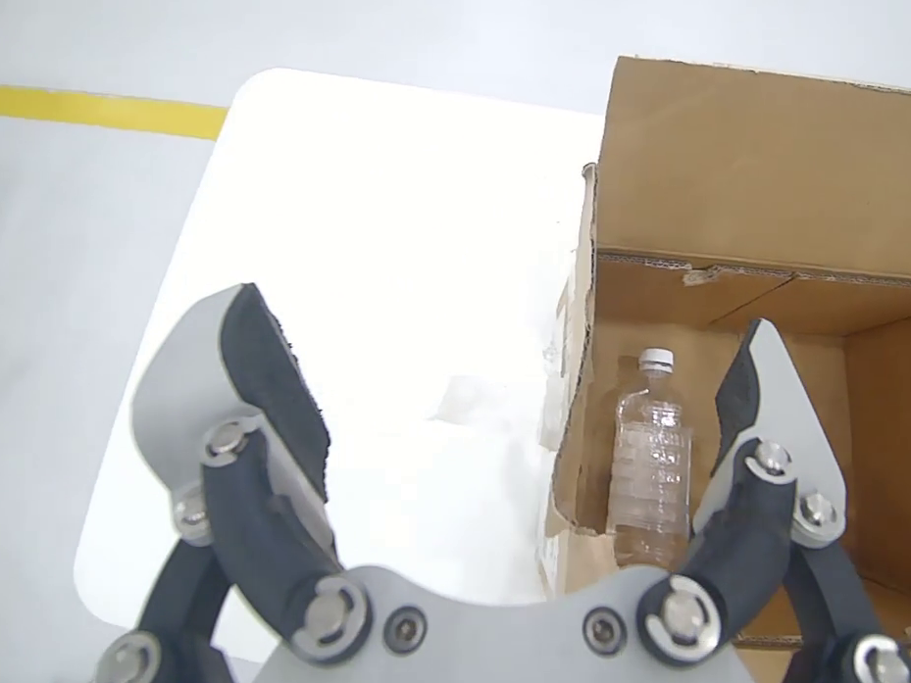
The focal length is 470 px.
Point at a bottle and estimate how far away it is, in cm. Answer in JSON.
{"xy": [646, 523], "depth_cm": 37.7}
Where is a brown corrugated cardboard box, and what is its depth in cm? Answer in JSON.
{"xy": [860, 219], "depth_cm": 29.8}
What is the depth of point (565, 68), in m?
1.26
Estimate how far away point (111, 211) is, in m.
1.13
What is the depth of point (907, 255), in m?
0.31
